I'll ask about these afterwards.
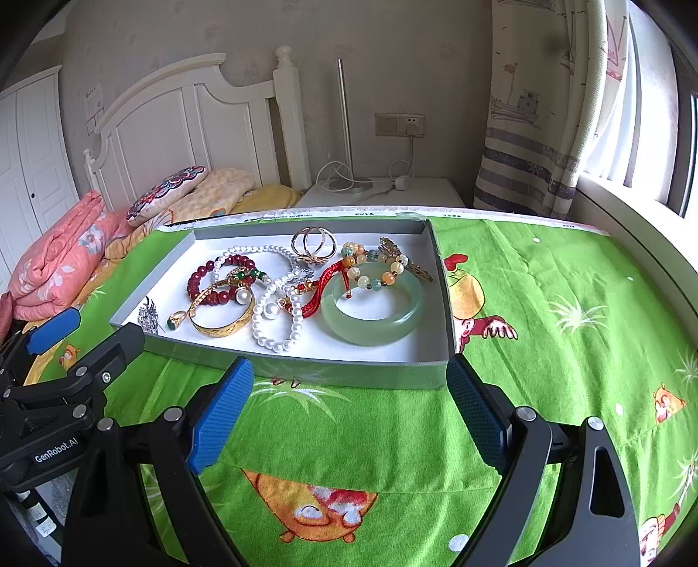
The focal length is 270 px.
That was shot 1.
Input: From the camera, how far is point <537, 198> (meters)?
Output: Measured from the camera, point <537, 198> is 0.533 metres away.
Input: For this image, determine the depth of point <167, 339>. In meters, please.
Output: Relative to the camera, point <167, 339> sits at a depth of 0.160 metres.
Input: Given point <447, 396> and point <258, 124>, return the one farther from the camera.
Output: Between point <258, 124> and point <447, 396>, the one that lies farther from the camera is point <258, 124>.
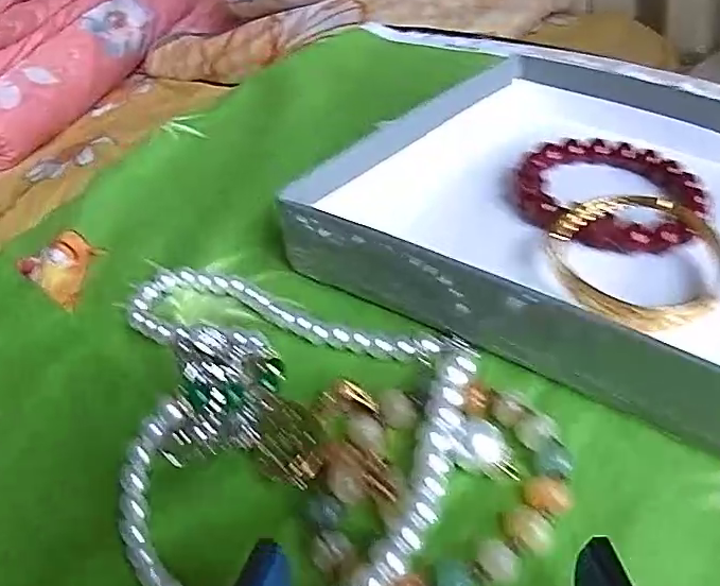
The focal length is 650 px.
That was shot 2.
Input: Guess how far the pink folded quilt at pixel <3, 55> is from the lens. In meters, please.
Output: The photo places the pink folded quilt at pixel <3, 55> at a depth of 0.854 metres.
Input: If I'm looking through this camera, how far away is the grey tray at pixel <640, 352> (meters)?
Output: The grey tray at pixel <640, 352> appears at a camera distance of 0.152 metres.
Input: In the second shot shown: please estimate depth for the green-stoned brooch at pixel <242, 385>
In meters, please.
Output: The green-stoned brooch at pixel <242, 385> lies at roughly 0.185 metres from the camera.
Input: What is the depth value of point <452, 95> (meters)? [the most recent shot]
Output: The camera depth at point <452, 95> is 0.285 metres.
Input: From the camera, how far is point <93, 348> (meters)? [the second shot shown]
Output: The camera depth at point <93, 348> is 0.228 metres.
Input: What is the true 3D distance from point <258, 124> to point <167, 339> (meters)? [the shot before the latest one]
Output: In the real scene, point <258, 124> and point <167, 339> are separated by 0.966 metres, point to point.
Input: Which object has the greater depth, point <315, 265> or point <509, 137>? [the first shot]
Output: Of point <315, 265> and point <509, 137>, the one with the larger depth is point <509, 137>.
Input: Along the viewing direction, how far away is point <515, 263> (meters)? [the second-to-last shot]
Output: Looking through the camera, point <515, 263> is about 0.243 metres away.
